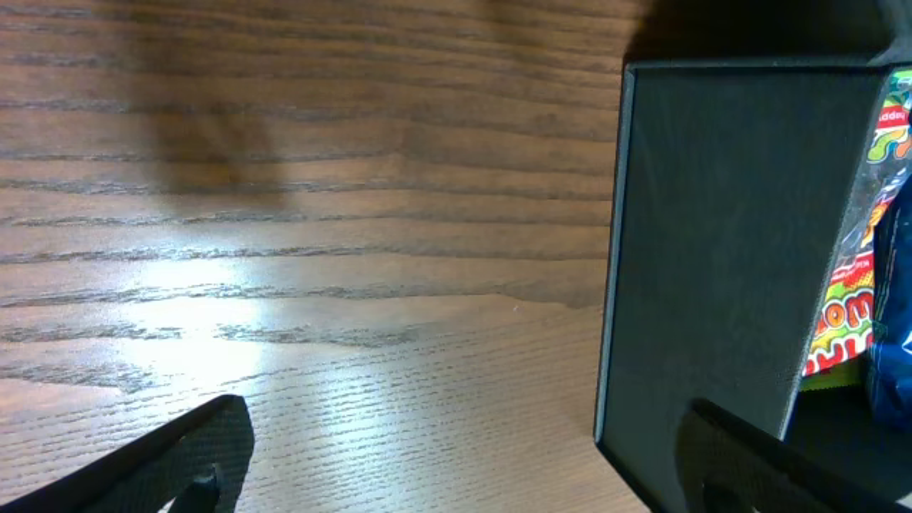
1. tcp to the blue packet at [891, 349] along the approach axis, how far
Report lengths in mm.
about 119 mm
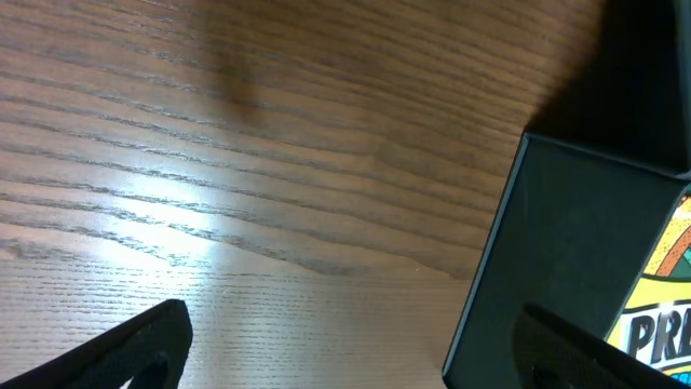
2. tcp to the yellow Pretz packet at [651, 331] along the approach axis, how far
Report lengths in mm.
about 39 mm
